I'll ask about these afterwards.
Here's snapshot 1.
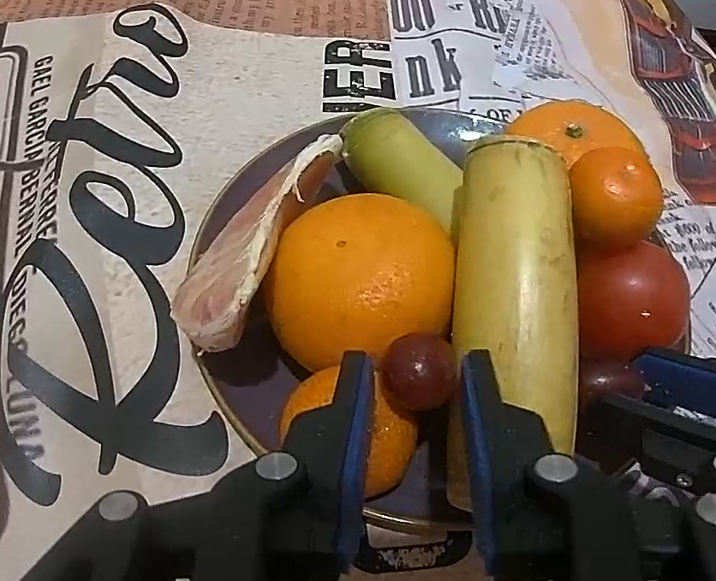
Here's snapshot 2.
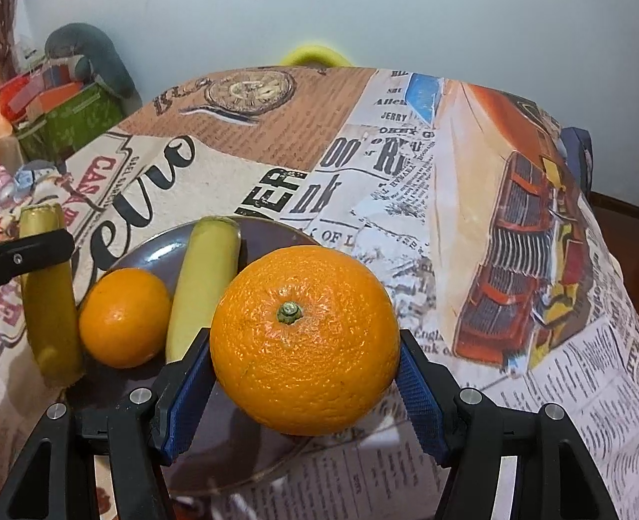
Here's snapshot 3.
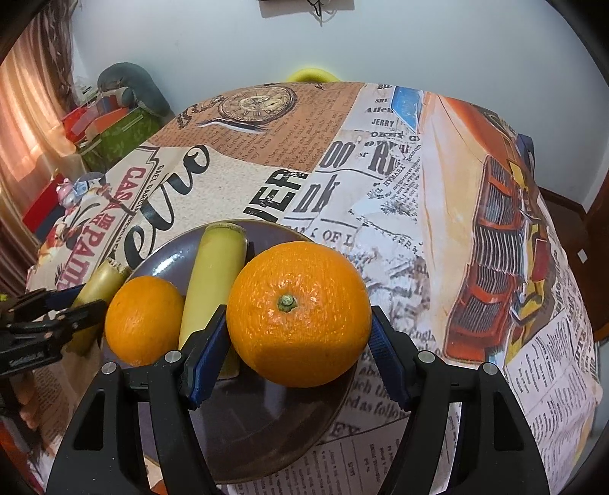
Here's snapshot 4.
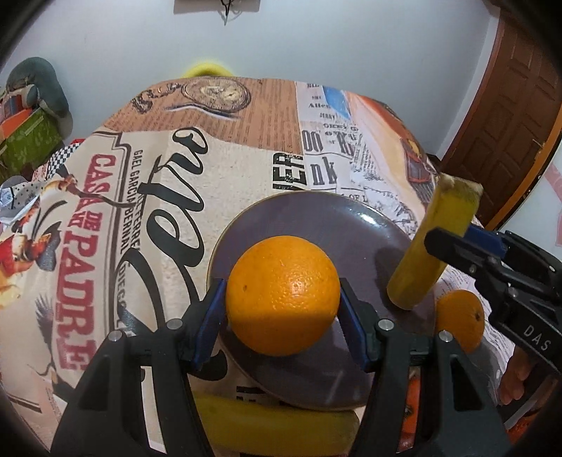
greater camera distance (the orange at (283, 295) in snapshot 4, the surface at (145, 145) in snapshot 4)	surface at (145, 145) in snapshot 4
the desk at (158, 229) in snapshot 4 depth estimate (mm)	164
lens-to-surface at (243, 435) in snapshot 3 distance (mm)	99
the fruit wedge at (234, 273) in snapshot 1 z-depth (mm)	140
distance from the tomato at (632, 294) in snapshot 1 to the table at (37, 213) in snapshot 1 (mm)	242
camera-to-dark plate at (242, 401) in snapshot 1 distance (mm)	158
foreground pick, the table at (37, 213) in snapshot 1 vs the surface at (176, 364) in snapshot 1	surface at (176, 364) in snapshot 1
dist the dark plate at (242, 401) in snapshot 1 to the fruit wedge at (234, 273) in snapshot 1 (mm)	43
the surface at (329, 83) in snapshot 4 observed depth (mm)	1047
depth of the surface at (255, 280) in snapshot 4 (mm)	92
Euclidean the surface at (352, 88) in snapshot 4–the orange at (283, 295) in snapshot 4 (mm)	1402
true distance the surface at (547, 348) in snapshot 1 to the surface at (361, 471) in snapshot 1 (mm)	62
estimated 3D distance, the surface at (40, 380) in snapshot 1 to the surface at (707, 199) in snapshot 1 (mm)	330
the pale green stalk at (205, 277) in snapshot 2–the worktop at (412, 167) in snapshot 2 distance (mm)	217
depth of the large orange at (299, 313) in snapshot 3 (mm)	89
